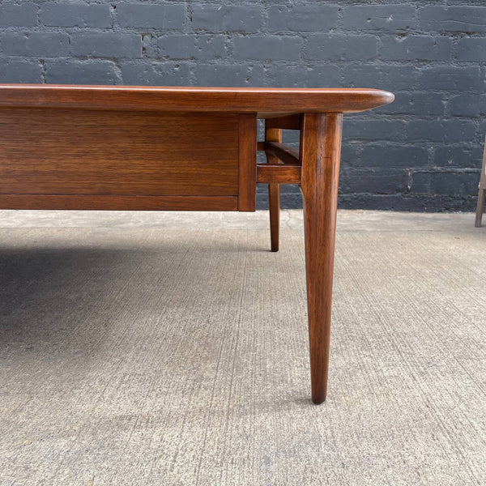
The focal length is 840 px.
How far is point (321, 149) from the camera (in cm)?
102.6
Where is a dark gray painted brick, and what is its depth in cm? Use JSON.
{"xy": [379, 17], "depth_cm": 233.9}
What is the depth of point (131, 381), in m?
1.100
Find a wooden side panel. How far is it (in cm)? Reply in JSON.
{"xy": [248, 163], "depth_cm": 103.4}
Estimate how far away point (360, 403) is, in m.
1.051
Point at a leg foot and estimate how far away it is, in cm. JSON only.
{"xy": [320, 235], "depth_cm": 104.9}
